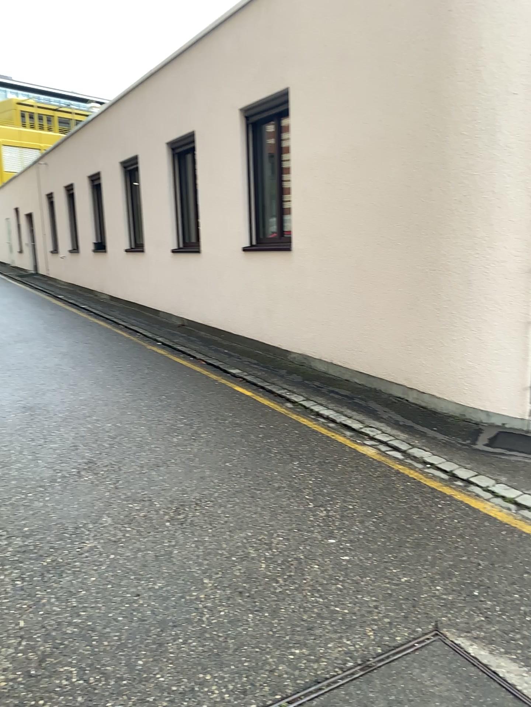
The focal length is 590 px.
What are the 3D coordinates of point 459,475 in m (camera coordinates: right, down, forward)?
(1.29, 0.86, 3.90)

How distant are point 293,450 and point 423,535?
1383 mm

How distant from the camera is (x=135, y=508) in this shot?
334cm

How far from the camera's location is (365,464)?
4.09m

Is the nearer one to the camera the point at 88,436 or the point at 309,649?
the point at 309,649

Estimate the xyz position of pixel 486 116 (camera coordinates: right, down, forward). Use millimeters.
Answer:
(1668, -1726, 4410)

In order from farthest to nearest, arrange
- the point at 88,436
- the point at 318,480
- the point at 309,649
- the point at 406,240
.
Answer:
the point at 406,240 → the point at 88,436 → the point at 318,480 → the point at 309,649

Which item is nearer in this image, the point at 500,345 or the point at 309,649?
the point at 309,649

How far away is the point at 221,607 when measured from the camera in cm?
247

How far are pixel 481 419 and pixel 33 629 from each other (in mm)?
3632

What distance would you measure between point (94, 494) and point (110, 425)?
124cm

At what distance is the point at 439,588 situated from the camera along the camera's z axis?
2635 millimetres

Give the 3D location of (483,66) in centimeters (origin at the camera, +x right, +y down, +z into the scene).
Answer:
(164, -209, 439)

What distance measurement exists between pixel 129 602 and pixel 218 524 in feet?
2.52

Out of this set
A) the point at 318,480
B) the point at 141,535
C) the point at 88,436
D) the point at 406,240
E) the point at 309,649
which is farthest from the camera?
the point at 406,240

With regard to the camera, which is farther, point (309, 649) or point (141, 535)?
point (141, 535)

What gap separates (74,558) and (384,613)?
4.79 feet

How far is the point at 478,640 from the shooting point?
7.54 feet

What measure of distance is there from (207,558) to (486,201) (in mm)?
3353

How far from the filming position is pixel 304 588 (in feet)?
8.61

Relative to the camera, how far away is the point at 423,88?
187 inches

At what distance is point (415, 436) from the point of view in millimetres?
4578

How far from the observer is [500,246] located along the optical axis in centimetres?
450
